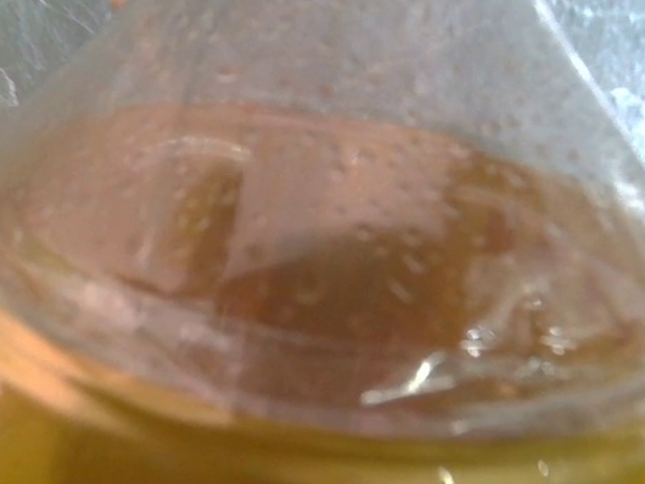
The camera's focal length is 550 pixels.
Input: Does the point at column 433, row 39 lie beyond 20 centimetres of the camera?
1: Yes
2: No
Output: 2
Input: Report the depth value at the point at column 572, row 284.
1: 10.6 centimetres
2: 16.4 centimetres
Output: 1
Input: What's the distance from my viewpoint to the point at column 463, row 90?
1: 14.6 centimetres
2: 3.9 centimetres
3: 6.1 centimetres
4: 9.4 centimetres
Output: 4
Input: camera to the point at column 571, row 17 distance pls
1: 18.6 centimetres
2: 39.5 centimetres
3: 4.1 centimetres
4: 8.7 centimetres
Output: 4
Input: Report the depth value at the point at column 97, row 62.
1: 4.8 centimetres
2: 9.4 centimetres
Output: 2
